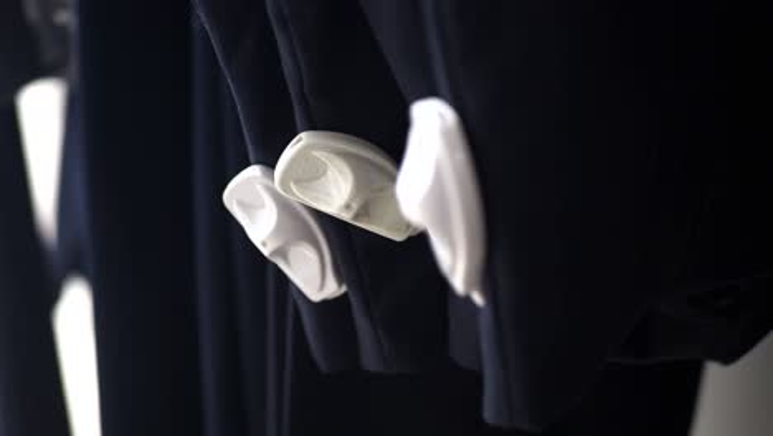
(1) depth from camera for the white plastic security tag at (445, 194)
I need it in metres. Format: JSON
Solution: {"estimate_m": 0.402}
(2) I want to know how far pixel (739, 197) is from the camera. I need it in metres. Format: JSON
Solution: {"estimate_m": 0.468}
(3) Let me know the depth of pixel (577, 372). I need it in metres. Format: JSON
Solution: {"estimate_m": 0.442}
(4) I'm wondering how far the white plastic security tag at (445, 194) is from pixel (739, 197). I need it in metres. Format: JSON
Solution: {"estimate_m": 0.127}
